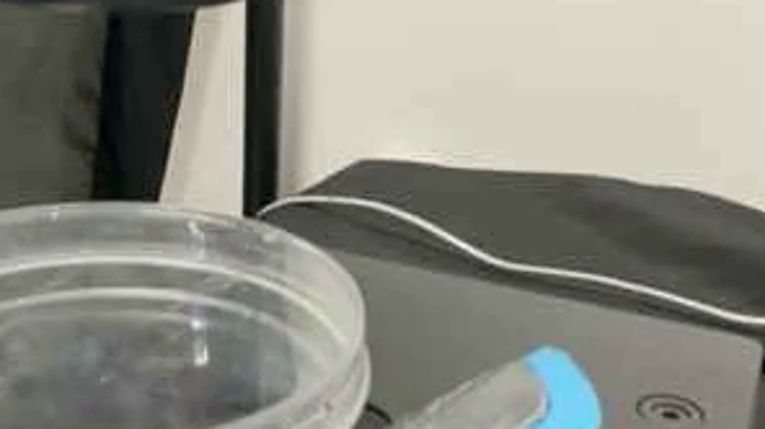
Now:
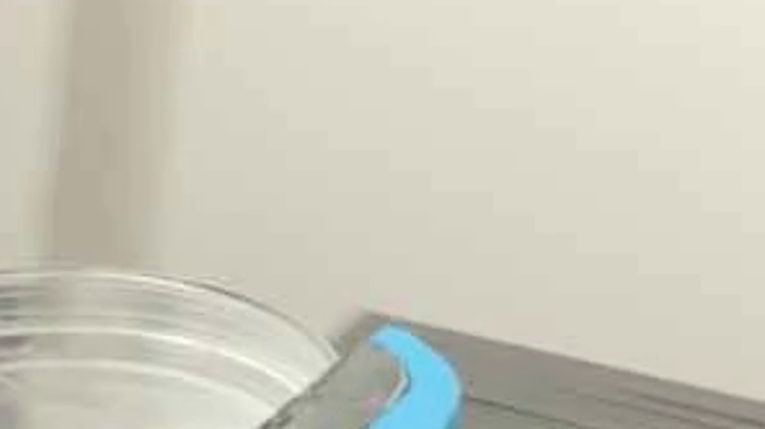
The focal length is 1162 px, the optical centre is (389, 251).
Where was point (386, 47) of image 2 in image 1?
out of view
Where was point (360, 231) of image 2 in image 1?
out of view
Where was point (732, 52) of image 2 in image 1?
out of view
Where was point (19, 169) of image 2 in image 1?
out of view
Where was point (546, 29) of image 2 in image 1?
out of view
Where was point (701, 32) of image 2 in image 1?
out of view
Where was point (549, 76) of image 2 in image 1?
out of view
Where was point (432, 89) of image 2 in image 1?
out of view
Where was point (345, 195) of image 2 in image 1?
out of view
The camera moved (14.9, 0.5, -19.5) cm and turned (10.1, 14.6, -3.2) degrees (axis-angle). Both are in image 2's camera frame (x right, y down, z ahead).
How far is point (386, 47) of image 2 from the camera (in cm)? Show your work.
In image 1: out of view, so can't triangulate
Depth ≈ 107.3 cm
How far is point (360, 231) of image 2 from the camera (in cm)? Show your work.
In image 1: out of view, so can't triangulate
Depth ≈ 110.1 cm
